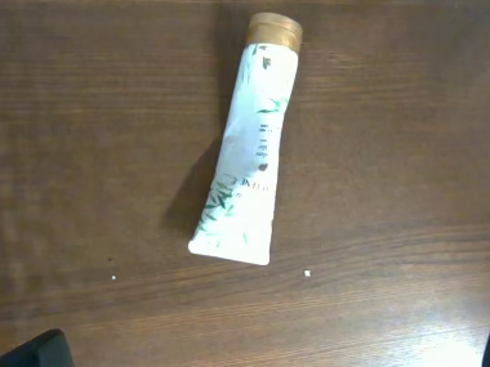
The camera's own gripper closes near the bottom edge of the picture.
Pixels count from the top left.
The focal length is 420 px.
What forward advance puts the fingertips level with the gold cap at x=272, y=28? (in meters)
around 0.307 m
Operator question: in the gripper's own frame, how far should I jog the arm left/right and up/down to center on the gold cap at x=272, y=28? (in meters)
left: 0.007 m and up: 0.049 m
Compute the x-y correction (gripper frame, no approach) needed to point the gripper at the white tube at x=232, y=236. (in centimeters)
left: 4.1 cm and down: 10.9 cm
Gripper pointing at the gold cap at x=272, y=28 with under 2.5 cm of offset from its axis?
no
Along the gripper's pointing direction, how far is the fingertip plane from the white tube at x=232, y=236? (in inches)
around 9.2 in
